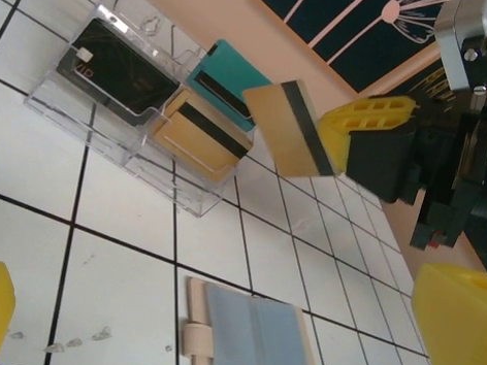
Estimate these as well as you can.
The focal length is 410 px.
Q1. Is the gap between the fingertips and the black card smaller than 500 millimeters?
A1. Yes.

